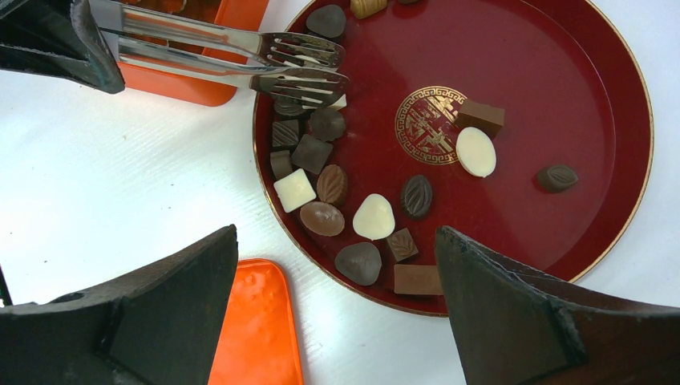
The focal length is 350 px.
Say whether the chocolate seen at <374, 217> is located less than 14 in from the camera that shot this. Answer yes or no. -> Yes
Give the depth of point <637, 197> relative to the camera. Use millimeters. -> 243 mm
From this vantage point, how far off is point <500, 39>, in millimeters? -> 301 mm
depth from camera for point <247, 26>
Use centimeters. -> 29.8 cm
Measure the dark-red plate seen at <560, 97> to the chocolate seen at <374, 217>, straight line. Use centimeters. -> 18.6 cm
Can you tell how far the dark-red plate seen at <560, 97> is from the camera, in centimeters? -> 28.5 cm
